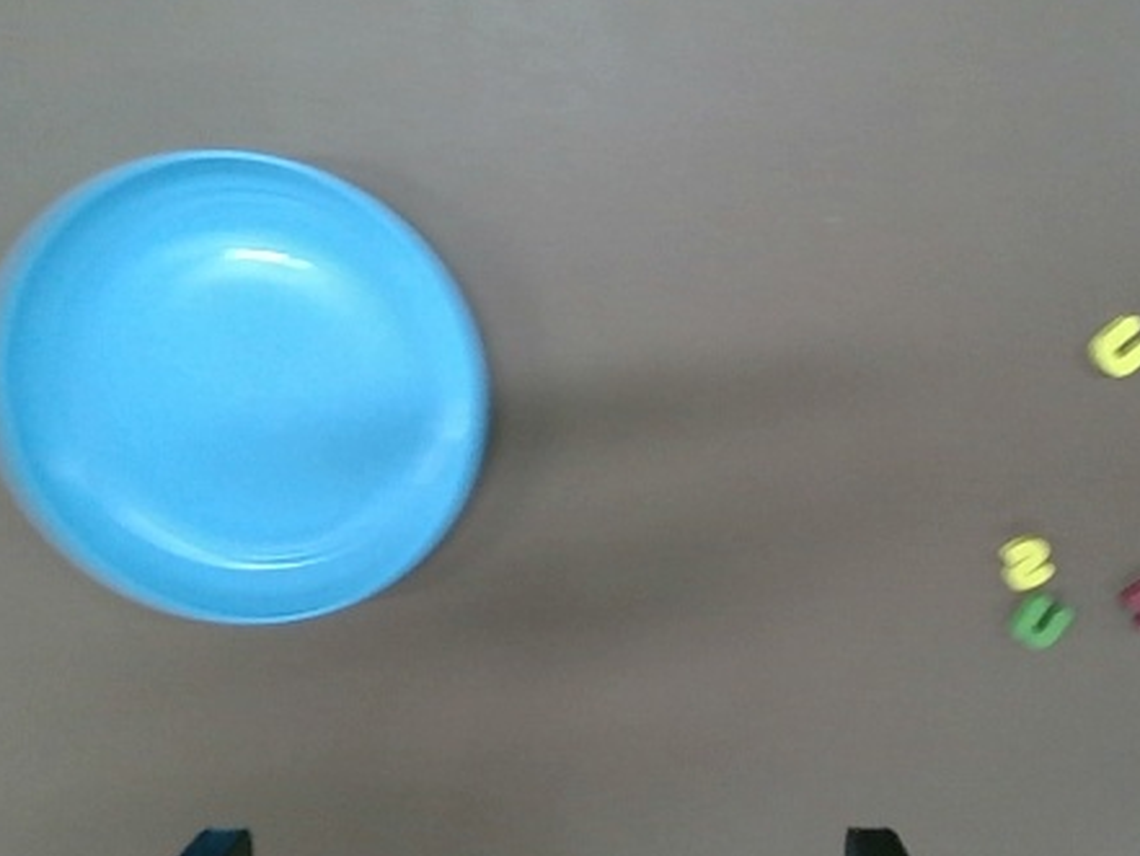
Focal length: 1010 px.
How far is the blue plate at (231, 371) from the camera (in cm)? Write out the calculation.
Actual span ≈ 19.7 cm
Edge pixels: (232, 153), (232, 621)
Span in pixels = 621 - 153 = 468 px
Depth = focal length · actual span / span in pixels = 1010 · 19.7 / 468 = 42.5 cm
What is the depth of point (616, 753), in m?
0.49
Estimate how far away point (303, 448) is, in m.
0.44
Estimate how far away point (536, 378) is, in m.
0.45
